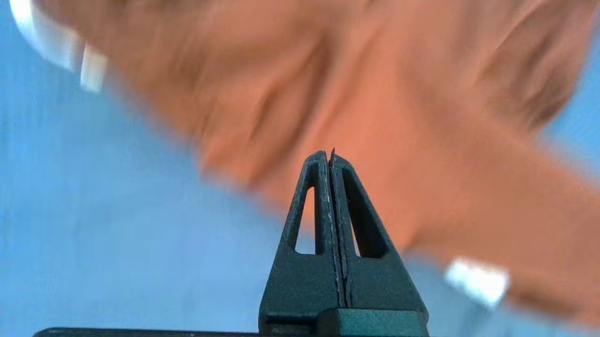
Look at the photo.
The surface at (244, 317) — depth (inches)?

10 inches or so.

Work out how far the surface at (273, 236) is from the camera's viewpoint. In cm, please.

Roughly 26 centimetres from the viewpoint.

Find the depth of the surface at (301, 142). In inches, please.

The camera is 10 inches from the surface at (301, 142).

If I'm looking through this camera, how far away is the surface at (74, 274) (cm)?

Approximately 23 centimetres.

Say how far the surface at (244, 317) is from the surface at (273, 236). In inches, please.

That's roughly 3 inches.

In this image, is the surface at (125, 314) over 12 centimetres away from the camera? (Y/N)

Y

